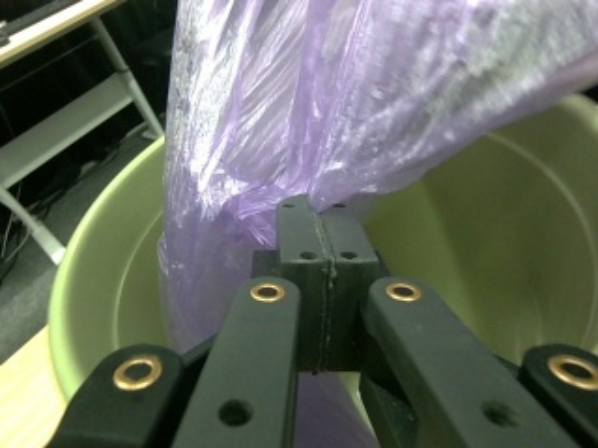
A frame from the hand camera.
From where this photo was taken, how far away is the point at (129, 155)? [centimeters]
Approximately 204 cm.
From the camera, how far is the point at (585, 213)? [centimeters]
Depth: 15 cm.
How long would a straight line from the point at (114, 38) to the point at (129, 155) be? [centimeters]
56 cm
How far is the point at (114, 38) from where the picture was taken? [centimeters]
It's about 188 cm away.
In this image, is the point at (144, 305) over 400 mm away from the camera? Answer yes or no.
No.
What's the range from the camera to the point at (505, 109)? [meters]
0.11 m, roughly.
